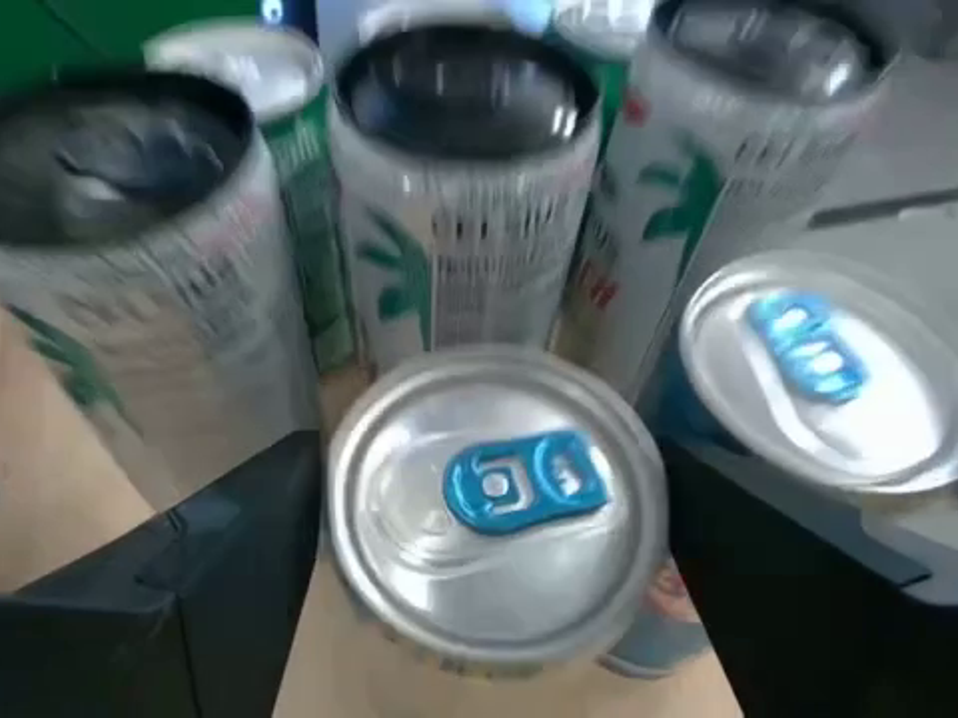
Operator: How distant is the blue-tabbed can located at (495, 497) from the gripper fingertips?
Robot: Around 18 millimetres
